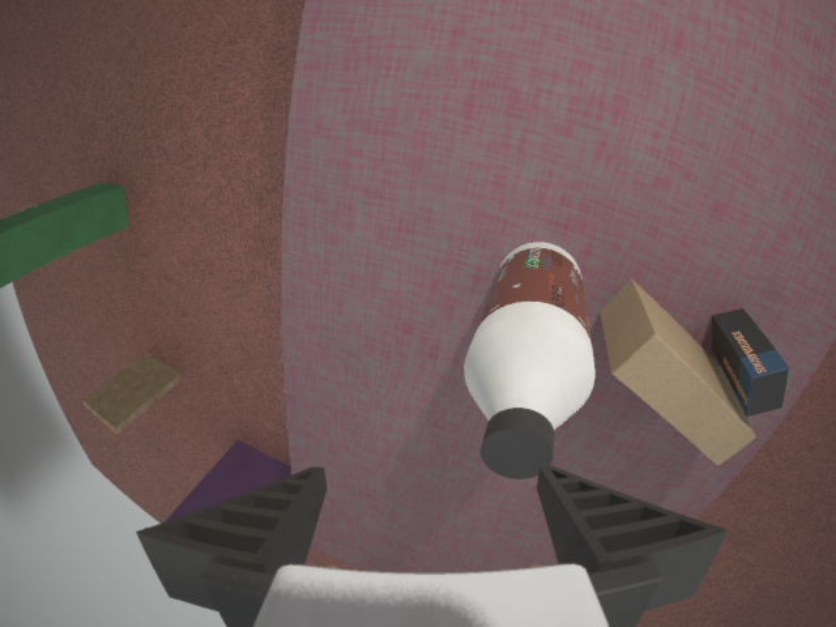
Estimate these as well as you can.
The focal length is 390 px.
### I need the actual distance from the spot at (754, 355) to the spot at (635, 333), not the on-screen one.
9.8 cm.

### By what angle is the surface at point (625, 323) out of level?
90 deg.

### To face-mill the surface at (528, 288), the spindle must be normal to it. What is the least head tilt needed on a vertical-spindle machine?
90 deg.

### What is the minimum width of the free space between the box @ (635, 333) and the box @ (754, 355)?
0.5 cm.

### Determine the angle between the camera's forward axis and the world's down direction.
33 deg.

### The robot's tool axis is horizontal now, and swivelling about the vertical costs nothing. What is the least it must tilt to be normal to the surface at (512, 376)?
31 deg.

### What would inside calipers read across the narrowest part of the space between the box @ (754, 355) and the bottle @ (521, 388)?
11.8 cm.

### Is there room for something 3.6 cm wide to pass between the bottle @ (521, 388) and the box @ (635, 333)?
No.

